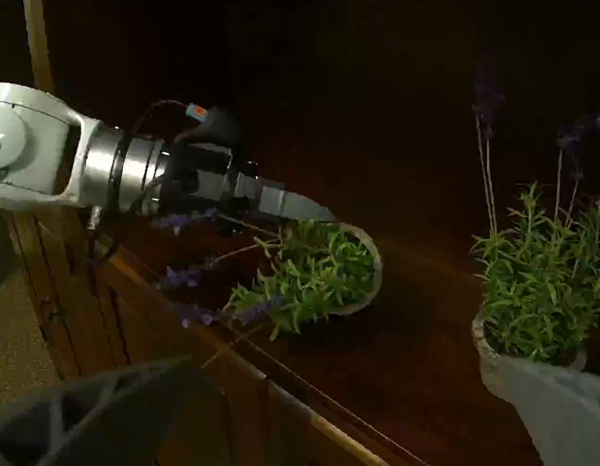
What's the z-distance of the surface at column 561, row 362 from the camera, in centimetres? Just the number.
35.6
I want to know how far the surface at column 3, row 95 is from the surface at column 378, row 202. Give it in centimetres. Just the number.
46.6
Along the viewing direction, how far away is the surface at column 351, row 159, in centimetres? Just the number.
66.7
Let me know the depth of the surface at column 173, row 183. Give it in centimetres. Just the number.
41.2
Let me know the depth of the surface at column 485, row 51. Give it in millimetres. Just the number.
477
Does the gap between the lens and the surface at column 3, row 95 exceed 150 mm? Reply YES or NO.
YES.
